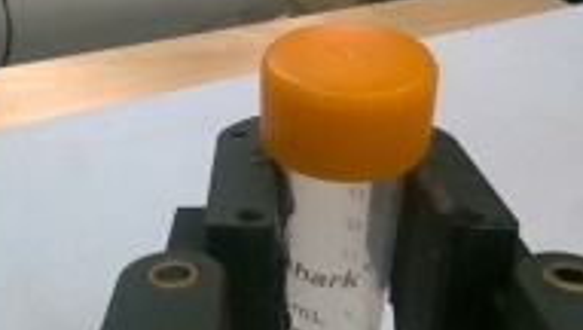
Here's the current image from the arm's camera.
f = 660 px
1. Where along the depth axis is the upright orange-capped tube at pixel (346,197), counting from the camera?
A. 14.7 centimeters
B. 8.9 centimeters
B. 8.9 centimeters
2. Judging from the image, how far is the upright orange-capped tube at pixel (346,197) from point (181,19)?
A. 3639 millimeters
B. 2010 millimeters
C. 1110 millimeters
B. 2010 millimeters
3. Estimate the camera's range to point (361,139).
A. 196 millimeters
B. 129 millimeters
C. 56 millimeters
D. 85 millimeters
D. 85 millimeters
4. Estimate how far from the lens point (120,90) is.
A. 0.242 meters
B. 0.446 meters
B. 0.446 meters
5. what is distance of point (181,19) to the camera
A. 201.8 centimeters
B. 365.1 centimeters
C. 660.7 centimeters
A. 201.8 centimeters
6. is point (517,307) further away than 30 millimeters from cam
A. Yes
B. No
A. Yes
